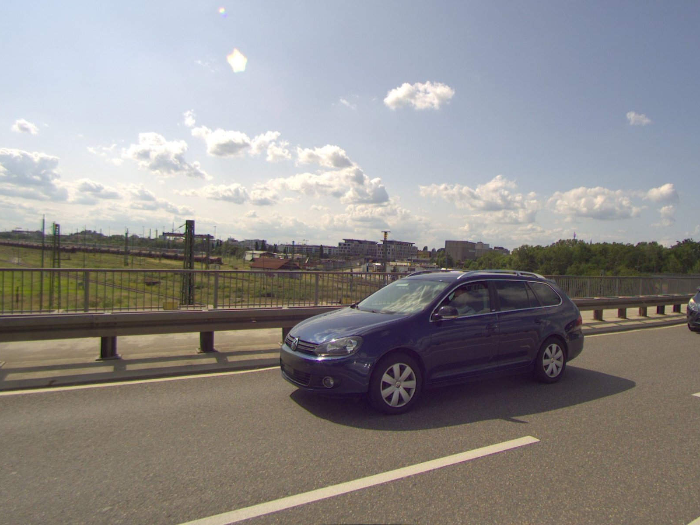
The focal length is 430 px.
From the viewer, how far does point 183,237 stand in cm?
2576

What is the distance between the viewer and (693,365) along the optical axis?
6.55m

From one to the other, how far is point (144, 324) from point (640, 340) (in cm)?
960

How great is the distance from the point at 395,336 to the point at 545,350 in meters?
2.55

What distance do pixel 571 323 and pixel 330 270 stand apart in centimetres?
605

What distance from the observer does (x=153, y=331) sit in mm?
6761

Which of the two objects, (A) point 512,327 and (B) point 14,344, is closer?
(A) point 512,327

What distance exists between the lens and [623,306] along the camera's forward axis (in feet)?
47.0

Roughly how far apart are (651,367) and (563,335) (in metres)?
1.80

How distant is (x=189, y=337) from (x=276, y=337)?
142 cm

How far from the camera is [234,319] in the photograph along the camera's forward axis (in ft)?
22.2

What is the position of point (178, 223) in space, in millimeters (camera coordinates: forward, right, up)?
(25300, -9819, 2153)

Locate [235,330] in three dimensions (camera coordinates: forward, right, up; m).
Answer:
(8.05, -2.09, -1.20)

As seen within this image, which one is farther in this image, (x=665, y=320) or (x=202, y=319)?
(x=665, y=320)

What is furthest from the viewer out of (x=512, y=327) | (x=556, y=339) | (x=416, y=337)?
(x=556, y=339)

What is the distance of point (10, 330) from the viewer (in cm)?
562

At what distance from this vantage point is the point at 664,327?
10833mm

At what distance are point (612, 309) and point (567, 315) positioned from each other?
9119 mm

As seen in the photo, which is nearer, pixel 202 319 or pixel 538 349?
pixel 538 349

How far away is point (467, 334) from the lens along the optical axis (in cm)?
488

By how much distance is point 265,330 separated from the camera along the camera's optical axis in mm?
8163

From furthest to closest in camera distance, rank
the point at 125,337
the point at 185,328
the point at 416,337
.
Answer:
the point at 125,337 > the point at 185,328 > the point at 416,337

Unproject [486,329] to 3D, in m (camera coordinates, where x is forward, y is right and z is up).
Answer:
(5.10, 1.64, -0.78)
